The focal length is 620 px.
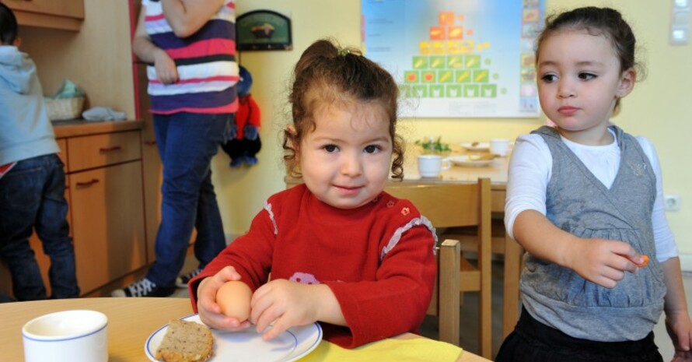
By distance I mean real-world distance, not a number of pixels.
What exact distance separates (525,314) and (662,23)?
2660 millimetres

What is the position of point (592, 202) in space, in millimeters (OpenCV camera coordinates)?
(427, 36, 1074)

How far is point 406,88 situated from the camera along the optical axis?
1118 millimetres

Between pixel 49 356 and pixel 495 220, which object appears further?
pixel 495 220

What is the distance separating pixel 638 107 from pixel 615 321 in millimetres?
2586

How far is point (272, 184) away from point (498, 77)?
1.50m

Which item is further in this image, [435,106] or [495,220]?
[435,106]

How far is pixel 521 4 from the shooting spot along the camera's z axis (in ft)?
11.0

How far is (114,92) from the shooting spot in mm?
3197

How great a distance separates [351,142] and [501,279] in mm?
2557

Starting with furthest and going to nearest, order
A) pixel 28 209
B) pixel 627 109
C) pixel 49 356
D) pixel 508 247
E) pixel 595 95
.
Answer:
1. pixel 627 109
2. pixel 28 209
3. pixel 508 247
4. pixel 595 95
5. pixel 49 356

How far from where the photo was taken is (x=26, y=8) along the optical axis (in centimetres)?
278

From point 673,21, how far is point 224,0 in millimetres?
2296

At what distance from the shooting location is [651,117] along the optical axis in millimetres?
3318

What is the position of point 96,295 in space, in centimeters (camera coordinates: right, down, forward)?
(-121, 55, 301)

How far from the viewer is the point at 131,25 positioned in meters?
3.07

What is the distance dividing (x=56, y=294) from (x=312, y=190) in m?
2.00

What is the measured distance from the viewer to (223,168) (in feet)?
12.9

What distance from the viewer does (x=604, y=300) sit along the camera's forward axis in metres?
1.07

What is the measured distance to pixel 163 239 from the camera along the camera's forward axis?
276cm

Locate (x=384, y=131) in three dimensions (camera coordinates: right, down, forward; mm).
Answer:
(56, -72, 911)

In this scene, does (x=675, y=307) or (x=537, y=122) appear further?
(x=537, y=122)

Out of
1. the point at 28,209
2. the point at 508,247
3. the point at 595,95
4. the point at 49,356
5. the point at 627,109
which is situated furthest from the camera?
the point at 627,109
